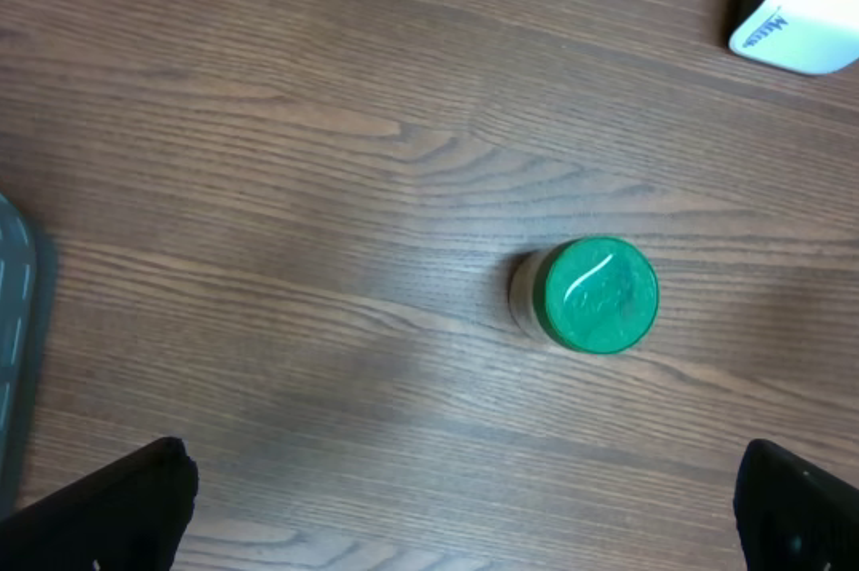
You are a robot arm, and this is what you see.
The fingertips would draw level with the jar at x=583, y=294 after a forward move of 0.178m.
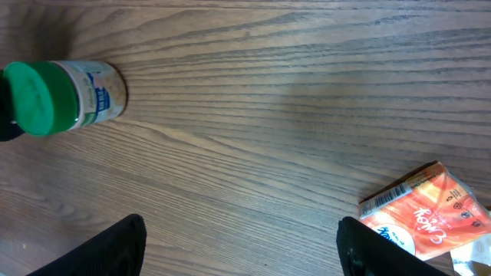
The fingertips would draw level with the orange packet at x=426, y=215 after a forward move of 0.071m.
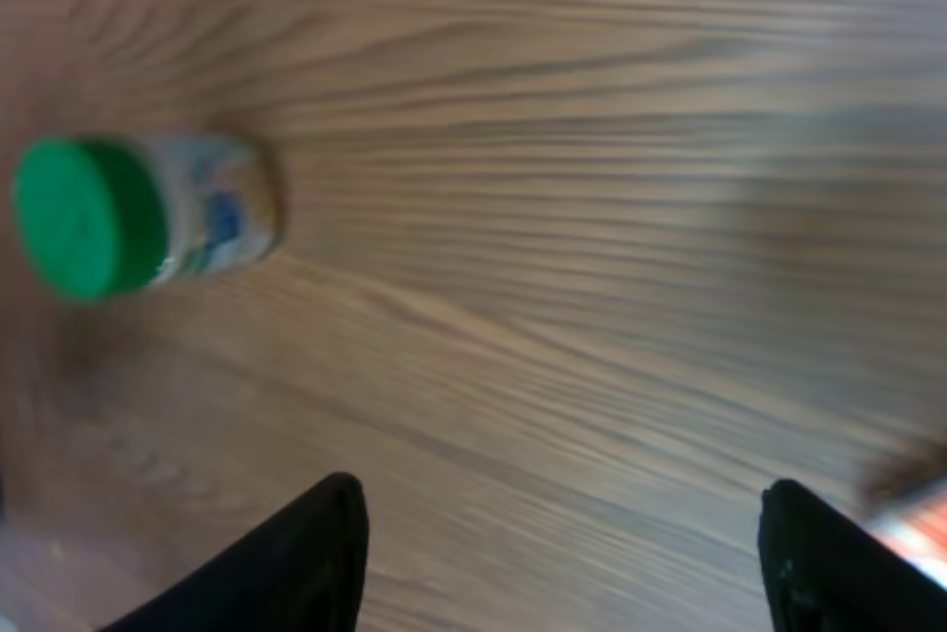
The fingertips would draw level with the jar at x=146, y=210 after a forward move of 0.168m.
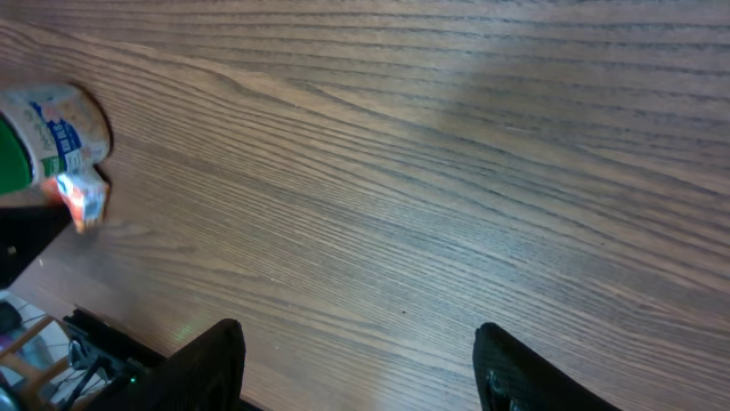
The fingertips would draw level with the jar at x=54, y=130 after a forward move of 0.190m.
